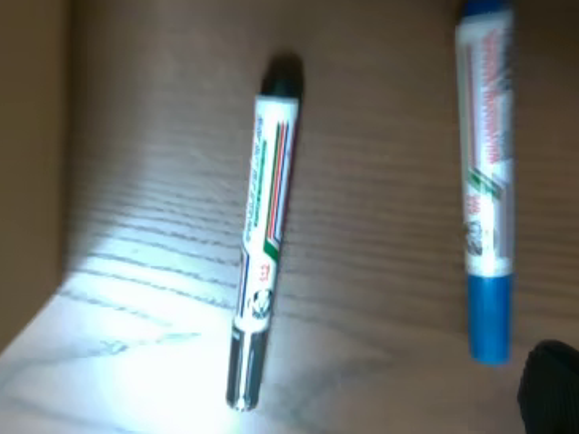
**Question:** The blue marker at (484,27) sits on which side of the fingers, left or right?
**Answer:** Right.

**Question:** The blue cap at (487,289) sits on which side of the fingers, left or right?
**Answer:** Right.

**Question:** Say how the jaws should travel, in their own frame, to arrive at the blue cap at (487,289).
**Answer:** 9.5 cm to the right, 3.7 cm down, 9.4 cm forward.

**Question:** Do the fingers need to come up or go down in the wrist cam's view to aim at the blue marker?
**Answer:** Up.

